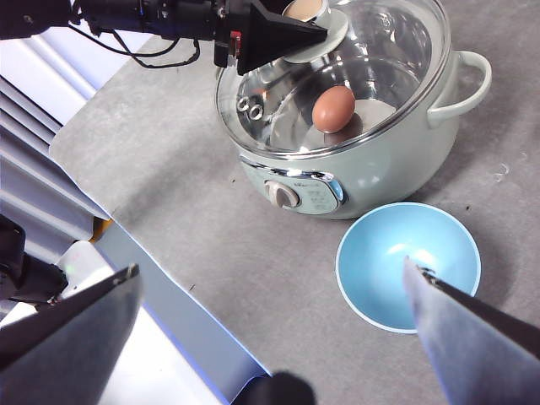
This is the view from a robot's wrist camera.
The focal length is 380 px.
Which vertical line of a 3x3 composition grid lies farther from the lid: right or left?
left

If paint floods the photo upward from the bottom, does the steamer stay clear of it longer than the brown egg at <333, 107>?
no

